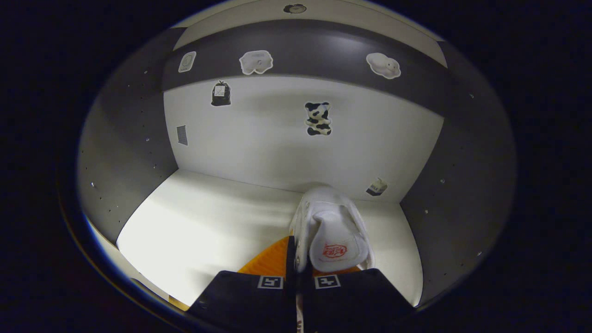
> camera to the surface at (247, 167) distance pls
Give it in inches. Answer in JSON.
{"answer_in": 9.1}
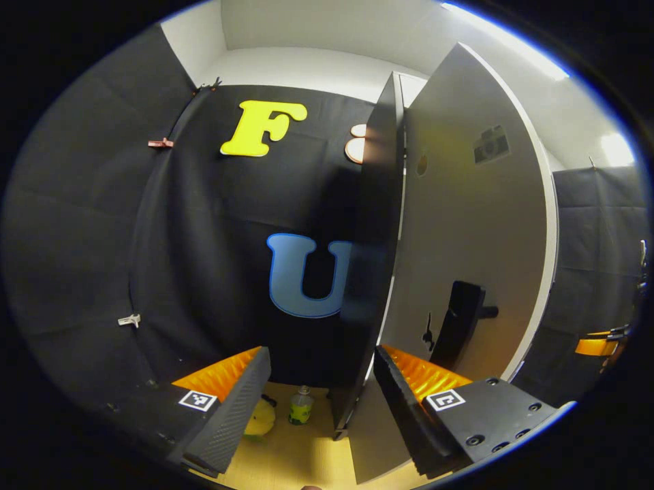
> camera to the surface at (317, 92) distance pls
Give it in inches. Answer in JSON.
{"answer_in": 27.8}
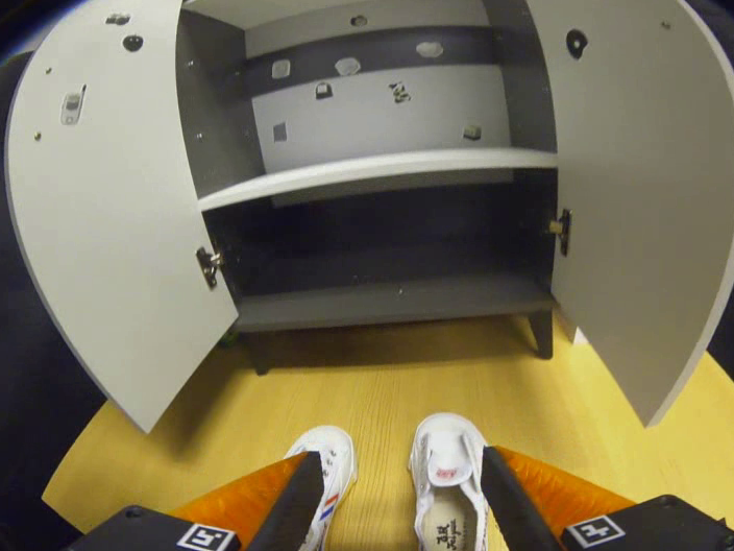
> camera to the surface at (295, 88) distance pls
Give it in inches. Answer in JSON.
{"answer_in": 21.8}
